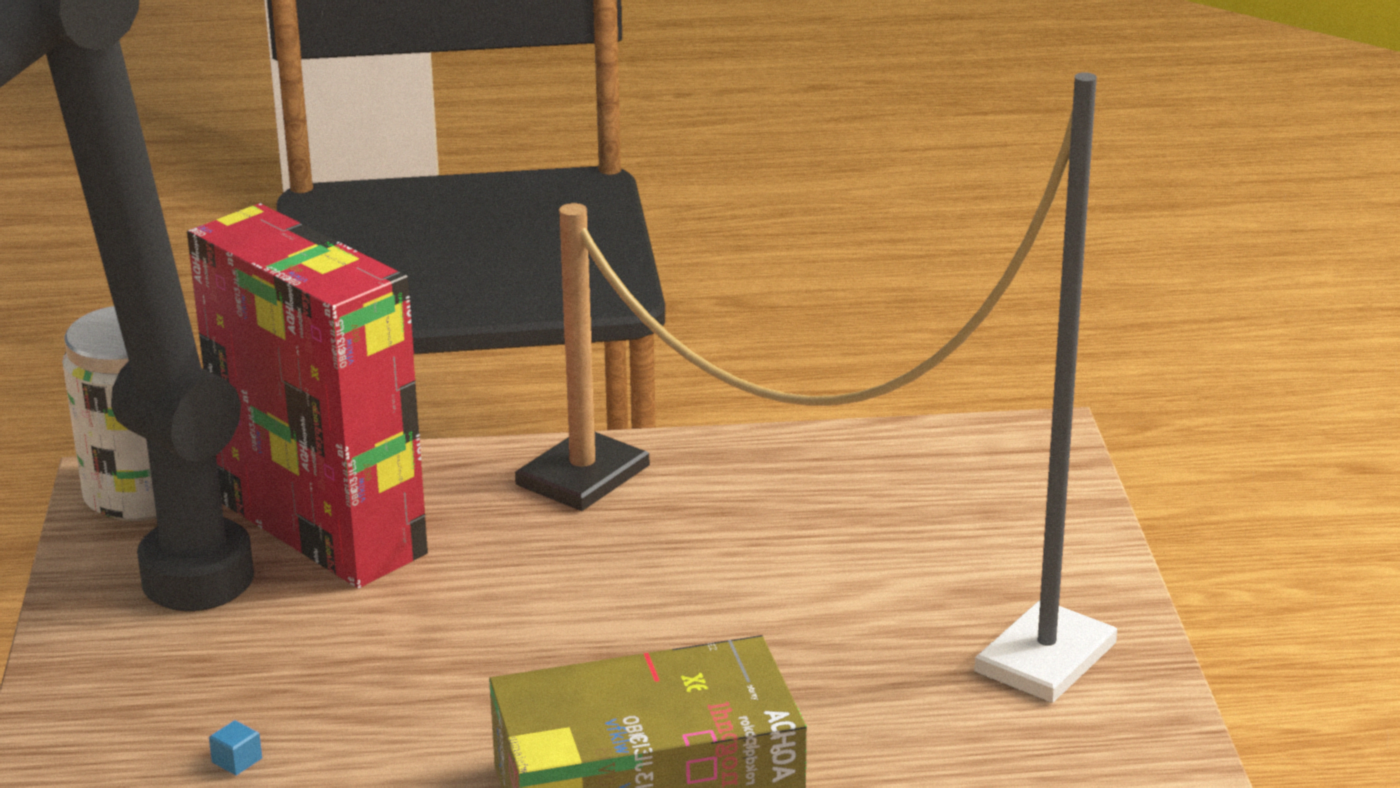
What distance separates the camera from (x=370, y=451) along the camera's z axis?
5.697 feet

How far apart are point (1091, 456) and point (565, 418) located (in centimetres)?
172.1

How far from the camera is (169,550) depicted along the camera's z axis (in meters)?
1.748

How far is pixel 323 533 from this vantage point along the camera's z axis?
5.844 ft

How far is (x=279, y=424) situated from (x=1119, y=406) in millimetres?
2017

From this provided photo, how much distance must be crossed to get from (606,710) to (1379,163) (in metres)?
3.054

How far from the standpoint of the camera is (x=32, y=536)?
10.897ft

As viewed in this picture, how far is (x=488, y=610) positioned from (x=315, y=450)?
0.160 m

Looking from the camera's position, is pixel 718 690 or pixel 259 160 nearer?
pixel 718 690

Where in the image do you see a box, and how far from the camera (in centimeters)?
[652, 722], 152.6 centimeters

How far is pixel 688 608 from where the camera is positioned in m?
1.751

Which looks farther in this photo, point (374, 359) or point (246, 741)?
point (374, 359)

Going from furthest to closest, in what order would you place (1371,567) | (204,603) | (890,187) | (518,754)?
(890,187) > (1371,567) > (204,603) > (518,754)

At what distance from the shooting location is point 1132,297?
3.876 meters

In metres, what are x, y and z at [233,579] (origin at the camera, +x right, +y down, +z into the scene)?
(-0.318, 0.127, 1.753)

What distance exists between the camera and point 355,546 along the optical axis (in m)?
1.758

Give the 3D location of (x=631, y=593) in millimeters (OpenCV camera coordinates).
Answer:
(-47, 137, 1767)

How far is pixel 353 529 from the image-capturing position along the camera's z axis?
1751 millimetres
